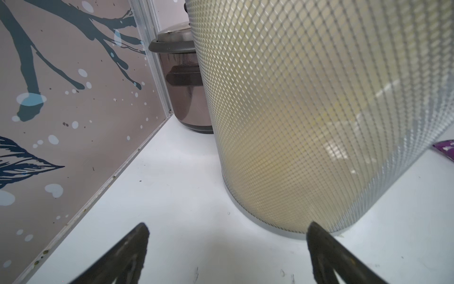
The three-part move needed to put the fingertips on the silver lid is eighty millimetres to the left, one hundred sixteen millimetres up and two hundred fifty-six millimetres forward.
